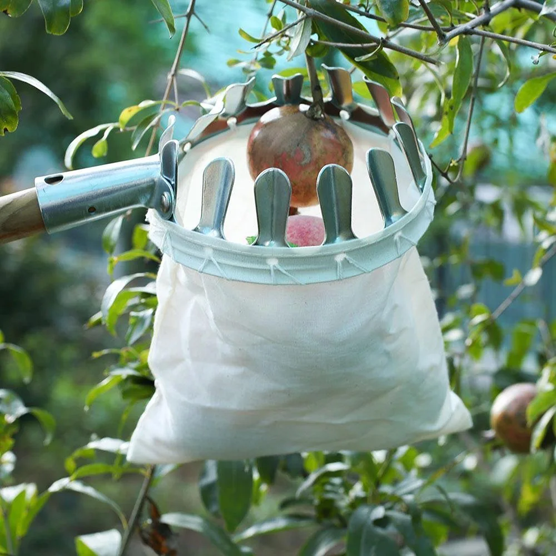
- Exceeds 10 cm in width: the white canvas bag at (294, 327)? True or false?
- true
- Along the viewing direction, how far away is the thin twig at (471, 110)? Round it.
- 82 cm
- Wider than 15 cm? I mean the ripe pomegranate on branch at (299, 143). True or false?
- false
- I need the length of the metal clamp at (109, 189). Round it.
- 7 cm
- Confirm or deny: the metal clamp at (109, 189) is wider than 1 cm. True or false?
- true
